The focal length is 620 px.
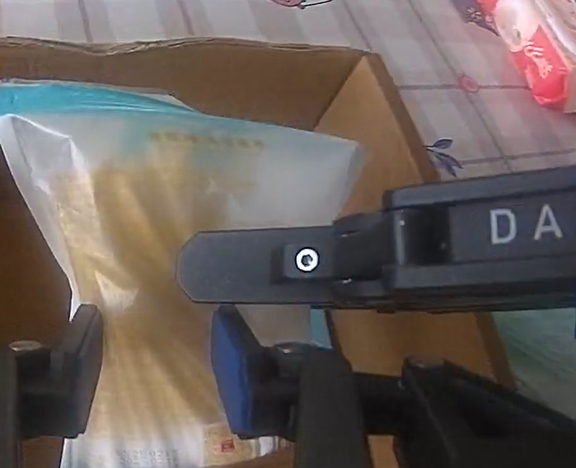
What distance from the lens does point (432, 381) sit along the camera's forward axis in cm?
9.9

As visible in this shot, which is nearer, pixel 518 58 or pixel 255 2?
pixel 255 2

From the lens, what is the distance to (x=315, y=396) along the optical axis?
9.1cm

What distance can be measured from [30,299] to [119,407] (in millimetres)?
164

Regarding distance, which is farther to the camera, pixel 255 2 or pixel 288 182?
pixel 255 2

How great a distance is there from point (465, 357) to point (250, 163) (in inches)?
4.93

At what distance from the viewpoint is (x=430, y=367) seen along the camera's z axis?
0.10 metres

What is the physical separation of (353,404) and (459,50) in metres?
0.51

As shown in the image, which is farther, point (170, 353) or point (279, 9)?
point (279, 9)

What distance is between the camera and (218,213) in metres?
0.15

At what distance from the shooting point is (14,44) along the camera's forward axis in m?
0.21

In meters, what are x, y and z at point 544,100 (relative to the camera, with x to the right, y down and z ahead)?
(0.239, -0.113, 0.520)

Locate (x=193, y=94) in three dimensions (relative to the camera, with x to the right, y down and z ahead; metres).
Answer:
(-0.042, -0.062, 0.268)

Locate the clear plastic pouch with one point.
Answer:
(176, 223)

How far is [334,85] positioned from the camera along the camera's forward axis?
29.1 centimetres

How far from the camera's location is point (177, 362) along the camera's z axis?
148mm

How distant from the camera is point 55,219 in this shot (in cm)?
13.9

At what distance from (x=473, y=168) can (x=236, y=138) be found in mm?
341
